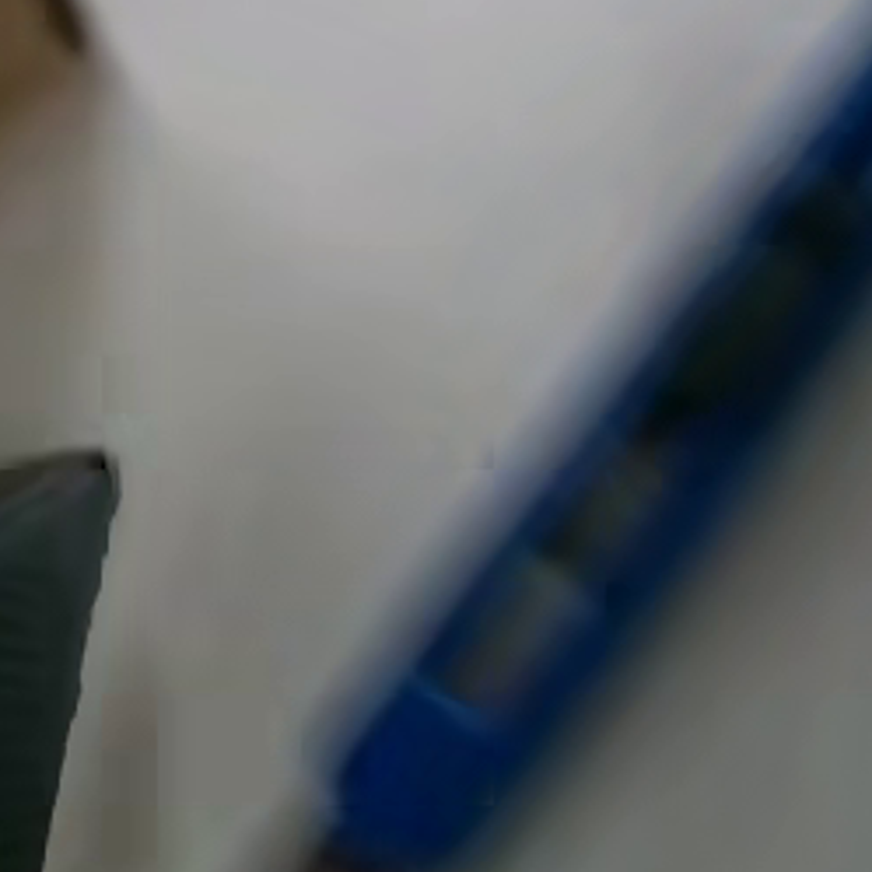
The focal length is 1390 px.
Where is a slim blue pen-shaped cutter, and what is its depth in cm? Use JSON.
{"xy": [488, 684], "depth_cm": 11.0}
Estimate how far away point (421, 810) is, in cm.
10.6
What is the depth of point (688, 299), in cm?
12.2
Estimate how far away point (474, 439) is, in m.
0.121
